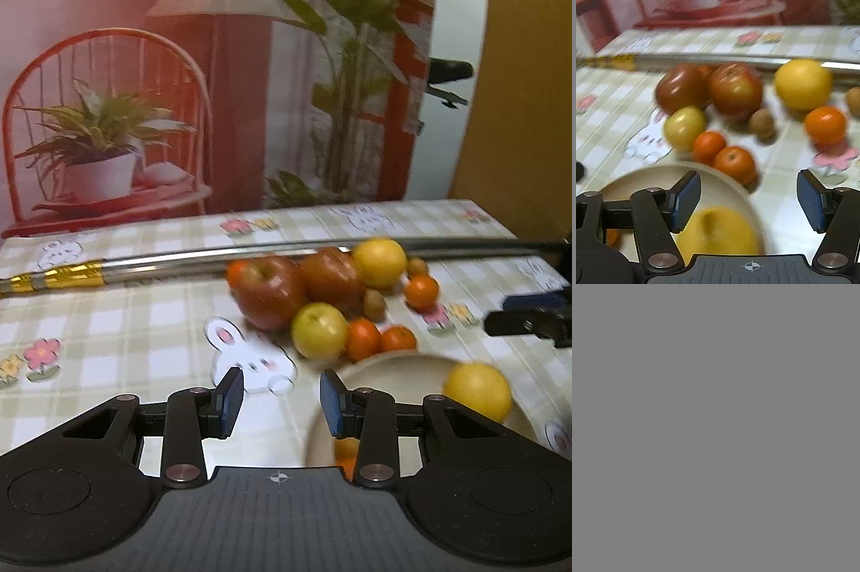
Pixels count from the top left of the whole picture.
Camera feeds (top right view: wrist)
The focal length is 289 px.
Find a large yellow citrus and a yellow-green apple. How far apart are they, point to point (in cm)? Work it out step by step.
Large yellow citrus: at (804, 83), depth ~ 27.4 cm
Yellow-green apple: at (684, 127), depth ~ 27.3 cm
Difference across the image ~ 12.3 cm
Depth difference = 27.4 - 27.3 = 0.1 cm
Straight-line distance = sqrt(difference across the image**2 + depth difference**2) = sqrt(12.3**2 + 0.1**2) = 12.3 cm
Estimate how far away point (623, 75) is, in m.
0.480
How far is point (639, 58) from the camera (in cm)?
46.0
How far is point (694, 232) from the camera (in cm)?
16.6
